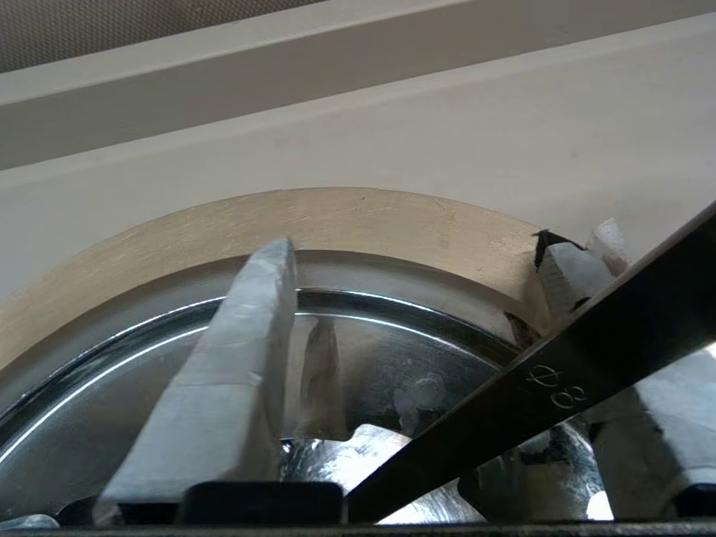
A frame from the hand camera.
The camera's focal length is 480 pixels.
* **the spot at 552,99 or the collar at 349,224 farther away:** the spot at 552,99
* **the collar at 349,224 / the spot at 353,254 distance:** 1.2 centimeters
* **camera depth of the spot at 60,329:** 14.3 centimeters
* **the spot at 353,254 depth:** 13.2 centimeters
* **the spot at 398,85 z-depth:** 17.5 centimeters
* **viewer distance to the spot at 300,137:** 17.2 centimeters
